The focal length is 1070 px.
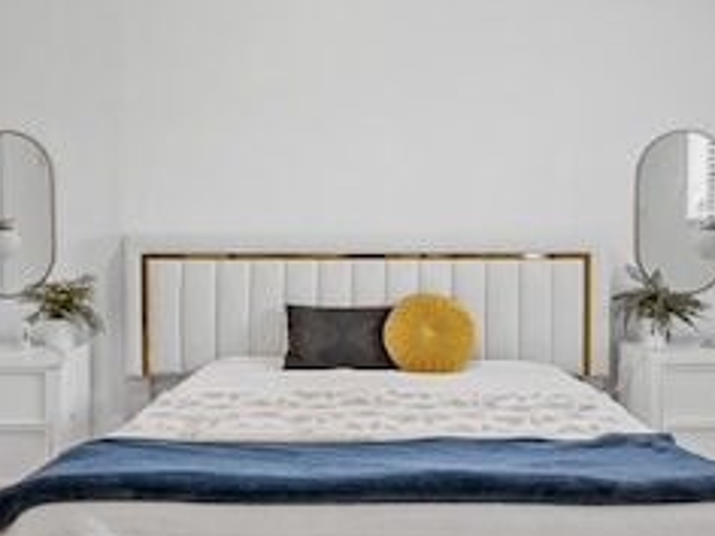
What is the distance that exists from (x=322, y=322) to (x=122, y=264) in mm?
1032

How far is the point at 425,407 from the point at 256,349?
143cm

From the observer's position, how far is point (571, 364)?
465 centimetres

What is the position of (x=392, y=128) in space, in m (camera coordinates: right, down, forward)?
(0.16, -0.63, 4.81)

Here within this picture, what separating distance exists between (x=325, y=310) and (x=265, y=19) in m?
1.36

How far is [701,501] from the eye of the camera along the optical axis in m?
2.40

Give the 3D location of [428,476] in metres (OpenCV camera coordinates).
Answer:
(0.16, 0.47, 2.45)

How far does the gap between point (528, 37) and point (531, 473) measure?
2791mm

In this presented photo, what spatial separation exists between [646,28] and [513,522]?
9.98ft

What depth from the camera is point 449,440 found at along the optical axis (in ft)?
9.49

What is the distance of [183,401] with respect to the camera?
3593mm

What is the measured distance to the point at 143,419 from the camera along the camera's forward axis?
10.8 feet

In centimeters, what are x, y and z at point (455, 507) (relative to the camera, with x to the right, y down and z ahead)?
(22, 53, 241)

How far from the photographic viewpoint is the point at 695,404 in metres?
4.34

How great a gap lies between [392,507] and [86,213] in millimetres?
2870

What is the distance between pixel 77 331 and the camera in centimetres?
468

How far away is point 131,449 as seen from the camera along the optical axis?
9.10 ft

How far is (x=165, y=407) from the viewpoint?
3479 mm
